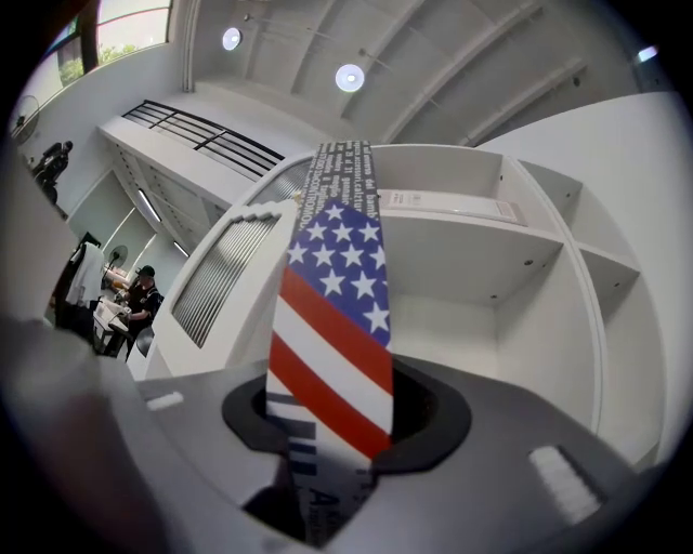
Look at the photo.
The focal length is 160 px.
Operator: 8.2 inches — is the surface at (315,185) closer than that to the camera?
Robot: yep
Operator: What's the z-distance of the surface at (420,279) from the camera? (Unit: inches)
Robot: approx. 12.7 inches
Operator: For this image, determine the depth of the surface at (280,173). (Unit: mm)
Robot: approx. 429 millimetres
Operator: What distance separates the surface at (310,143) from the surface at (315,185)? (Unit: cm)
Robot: approx. 334.5 centimetres
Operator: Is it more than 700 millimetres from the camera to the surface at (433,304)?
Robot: nope
